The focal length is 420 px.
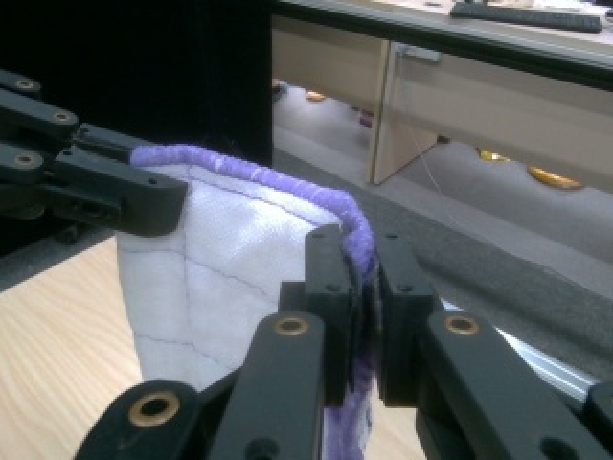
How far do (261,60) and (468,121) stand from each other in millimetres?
757

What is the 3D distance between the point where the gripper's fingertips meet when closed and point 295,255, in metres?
0.01

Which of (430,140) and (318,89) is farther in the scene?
(430,140)

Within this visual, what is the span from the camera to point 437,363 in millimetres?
65

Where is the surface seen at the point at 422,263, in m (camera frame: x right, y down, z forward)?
(0.413, 0.119, 1.479)

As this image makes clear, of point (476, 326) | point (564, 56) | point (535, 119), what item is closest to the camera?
point (476, 326)

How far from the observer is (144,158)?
0.14 meters

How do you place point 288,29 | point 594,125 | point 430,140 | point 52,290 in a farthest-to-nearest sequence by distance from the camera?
point 430,140, point 288,29, point 594,125, point 52,290

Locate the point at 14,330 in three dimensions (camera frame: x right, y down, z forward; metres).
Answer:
(-0.334, 0.115, 0.476)

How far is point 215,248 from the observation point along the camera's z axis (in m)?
0.15

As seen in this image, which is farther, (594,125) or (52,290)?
(594,125)

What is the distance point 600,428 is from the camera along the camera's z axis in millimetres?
53

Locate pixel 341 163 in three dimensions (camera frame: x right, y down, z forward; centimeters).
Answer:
(17.1, -31.8, 200.4)

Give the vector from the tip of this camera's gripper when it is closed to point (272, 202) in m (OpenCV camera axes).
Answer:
(-0.020, -0.015, 0.011)

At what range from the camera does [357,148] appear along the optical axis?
2118 mm

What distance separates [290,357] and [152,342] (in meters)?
0.14

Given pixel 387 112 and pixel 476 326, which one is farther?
pixel 387 112

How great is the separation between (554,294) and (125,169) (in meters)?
1.54

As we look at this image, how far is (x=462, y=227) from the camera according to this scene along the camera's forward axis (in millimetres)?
1642

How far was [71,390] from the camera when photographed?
0.42m

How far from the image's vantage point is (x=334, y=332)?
2.98 inches

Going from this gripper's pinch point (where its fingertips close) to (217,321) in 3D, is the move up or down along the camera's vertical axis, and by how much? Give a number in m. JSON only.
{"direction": "down", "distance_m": 0.029}

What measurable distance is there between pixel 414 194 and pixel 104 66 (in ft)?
4.14

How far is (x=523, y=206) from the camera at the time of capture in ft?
5.80

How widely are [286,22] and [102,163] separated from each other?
1881mm

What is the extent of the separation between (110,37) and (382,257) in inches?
53.69

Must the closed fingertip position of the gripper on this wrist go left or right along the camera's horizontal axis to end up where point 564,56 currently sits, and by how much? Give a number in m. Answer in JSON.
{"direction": "right", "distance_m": 0.512}
